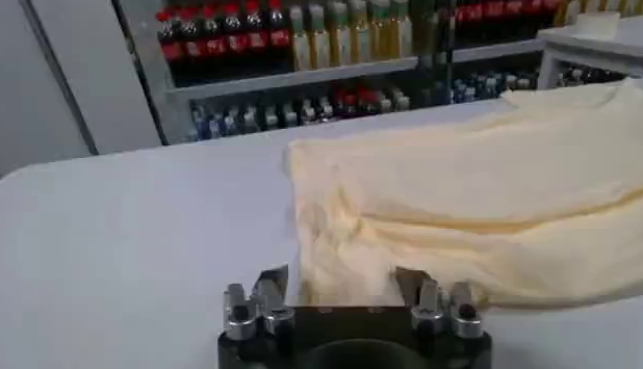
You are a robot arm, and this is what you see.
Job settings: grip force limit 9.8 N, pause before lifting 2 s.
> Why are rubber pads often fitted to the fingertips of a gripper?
Rubber pads add friction, so the gripper can hold things securely without squeezing as hard.
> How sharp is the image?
Somewhat soft and blurry.
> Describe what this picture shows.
A black two-fingered gripper is at a pale cream-yellow piece of fabric lying on a white table, with shelves of bottled drinks behind it.
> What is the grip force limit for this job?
The grip force limit is 9.8 N.
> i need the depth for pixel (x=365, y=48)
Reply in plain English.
Along the camera's viewing axis, pixel (x=365, y=48) is 47.7 in out.
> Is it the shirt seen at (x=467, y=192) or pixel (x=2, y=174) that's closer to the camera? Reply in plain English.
Comparing the shirt seen at (x=467, y=192) and pixel (x=2, y=174), the smaller distance from the camera belongs to the shirt seen at (x=467, y=192).
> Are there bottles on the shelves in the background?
Yes, several rows of bottles stand on the shelves in the background.
